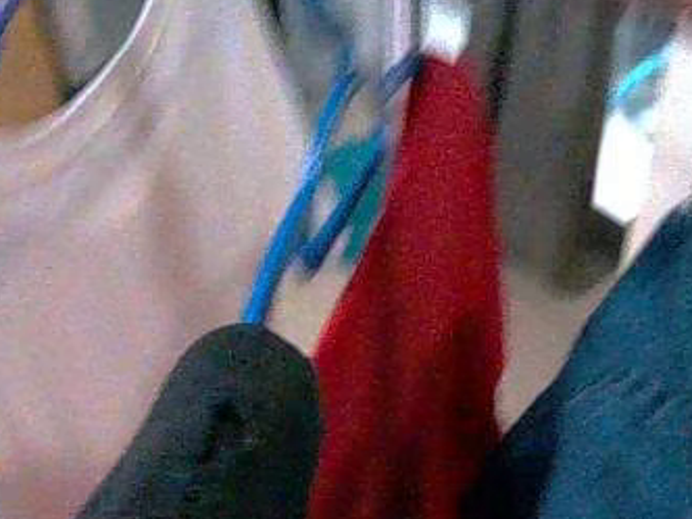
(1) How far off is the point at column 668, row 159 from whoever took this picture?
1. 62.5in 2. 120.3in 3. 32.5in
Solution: 3.
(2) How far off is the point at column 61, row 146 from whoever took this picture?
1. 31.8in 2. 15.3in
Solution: 2.
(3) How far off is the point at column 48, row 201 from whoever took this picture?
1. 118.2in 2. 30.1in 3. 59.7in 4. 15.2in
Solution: 4.
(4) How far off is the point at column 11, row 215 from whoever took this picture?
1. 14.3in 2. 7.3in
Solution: 1.
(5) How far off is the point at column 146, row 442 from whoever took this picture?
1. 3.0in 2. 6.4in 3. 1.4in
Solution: 1.
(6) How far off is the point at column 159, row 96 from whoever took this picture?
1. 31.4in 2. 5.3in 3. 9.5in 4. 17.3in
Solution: 4.
